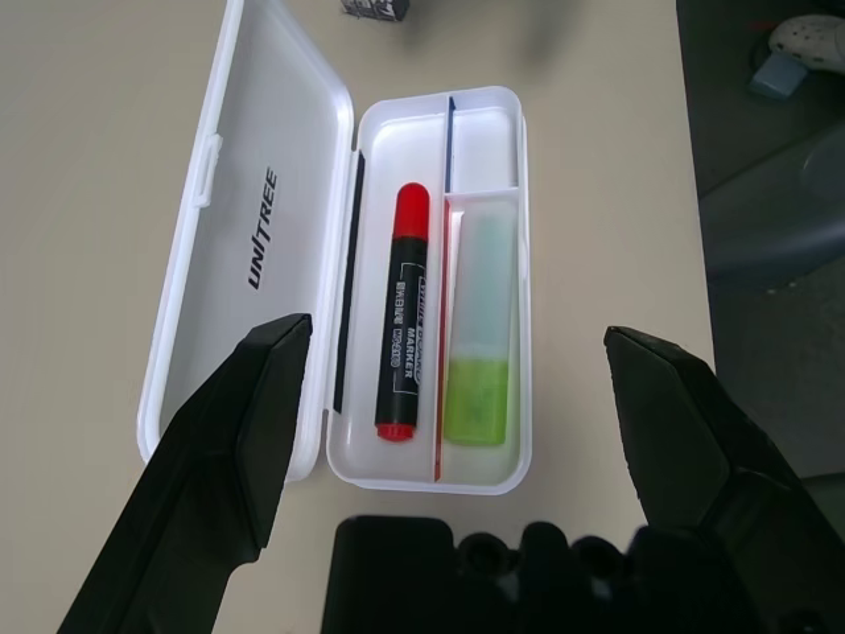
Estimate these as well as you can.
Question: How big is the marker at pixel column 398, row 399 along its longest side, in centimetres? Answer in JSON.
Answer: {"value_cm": 12}

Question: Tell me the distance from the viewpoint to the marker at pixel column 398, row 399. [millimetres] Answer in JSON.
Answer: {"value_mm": 220}

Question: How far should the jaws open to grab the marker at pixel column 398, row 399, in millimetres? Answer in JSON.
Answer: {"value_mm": 17}

